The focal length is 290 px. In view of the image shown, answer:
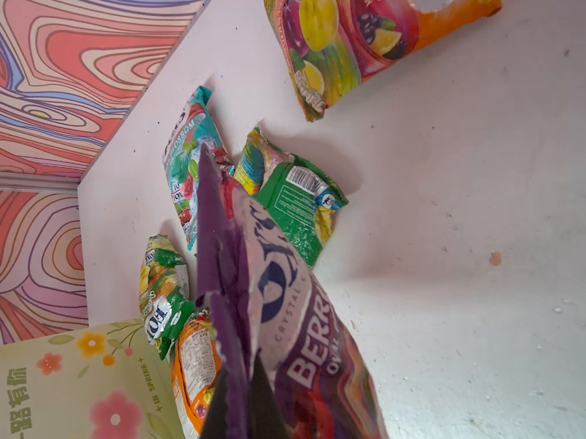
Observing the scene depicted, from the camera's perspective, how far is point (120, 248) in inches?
21.02

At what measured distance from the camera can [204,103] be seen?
0.342 metres

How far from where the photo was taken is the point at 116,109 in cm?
54.2

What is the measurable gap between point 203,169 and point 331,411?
0.089 meters

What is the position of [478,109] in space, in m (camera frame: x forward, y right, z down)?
(0.216, 0.119, -0.069)

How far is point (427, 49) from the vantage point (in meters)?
0.231

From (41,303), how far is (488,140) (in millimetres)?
885

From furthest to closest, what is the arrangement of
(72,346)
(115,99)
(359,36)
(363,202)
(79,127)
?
1. (79,127)
2. (115,99)
3. (72,346)
4. (363,202)
5. (359,36)

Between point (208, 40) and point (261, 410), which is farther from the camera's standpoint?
point (208, 40)

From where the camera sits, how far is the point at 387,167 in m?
0.248

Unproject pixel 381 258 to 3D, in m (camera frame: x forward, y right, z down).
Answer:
(0.251, 0.067, 0.029)

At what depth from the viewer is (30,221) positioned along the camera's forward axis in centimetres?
64.1

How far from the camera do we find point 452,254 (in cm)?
22.5

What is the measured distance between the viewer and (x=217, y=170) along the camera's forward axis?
0.340ft

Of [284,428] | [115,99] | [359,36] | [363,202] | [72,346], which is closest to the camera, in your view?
[284,428]

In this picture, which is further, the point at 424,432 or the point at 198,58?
the point at 198,58

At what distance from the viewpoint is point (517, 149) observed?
0.206 metres

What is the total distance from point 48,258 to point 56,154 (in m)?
0.258

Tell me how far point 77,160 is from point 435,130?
2.627 ft

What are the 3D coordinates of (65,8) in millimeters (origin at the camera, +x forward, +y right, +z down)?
(341, -320, -281)

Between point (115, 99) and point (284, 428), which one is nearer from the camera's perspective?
point (284, 428)

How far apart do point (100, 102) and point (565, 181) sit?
658 millimetres

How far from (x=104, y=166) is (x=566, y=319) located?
71.4cm
